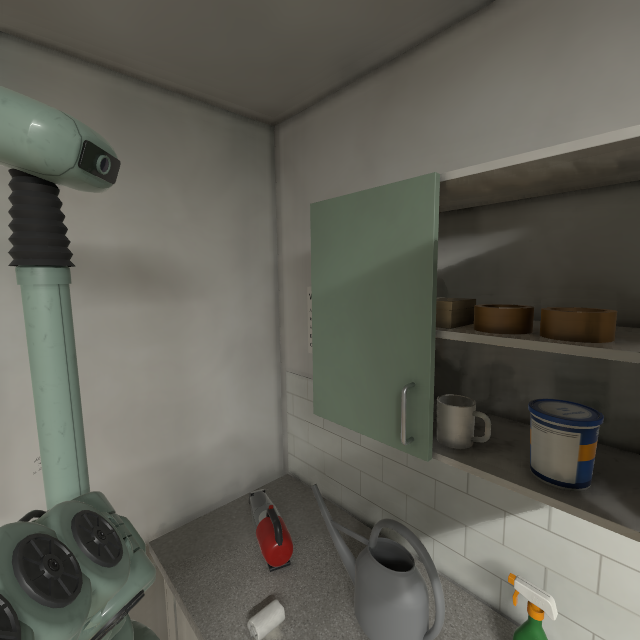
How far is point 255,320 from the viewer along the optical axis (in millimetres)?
1506

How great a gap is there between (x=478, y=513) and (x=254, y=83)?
151.4 centimetres

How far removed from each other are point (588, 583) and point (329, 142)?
1.464m

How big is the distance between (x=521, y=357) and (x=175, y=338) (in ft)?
3.677

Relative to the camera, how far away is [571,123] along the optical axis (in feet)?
2.427

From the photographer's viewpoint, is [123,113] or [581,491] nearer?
[581,491]

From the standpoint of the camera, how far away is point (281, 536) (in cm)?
108.6

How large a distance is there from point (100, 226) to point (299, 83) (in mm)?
809

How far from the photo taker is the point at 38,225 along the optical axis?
43.0 centimetres

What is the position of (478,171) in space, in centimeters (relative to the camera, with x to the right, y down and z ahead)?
(28.0, -26.3, 60.7)

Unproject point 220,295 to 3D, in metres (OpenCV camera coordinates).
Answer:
(-0.401, -0.099, 1.384)

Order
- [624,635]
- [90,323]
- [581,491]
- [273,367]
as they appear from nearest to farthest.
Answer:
[581,491]
[624,635]
[90,323]
[273,367]

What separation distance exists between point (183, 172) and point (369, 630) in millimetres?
1515

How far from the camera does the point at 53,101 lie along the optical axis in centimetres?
98.6

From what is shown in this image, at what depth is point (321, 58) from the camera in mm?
1033

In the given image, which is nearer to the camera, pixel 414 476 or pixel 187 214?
pixel 414 476

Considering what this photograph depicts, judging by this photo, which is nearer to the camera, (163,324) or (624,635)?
(624,635)

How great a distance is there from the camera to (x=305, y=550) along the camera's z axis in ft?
3.849

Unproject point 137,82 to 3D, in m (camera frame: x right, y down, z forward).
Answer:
(-0.599, -0.779, 1.126)

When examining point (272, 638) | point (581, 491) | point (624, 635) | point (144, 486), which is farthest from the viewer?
point (144, 486)

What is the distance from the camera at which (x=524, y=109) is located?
2.628 feet

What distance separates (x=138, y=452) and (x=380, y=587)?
0.897 metres

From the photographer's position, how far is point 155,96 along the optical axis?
3.824ft
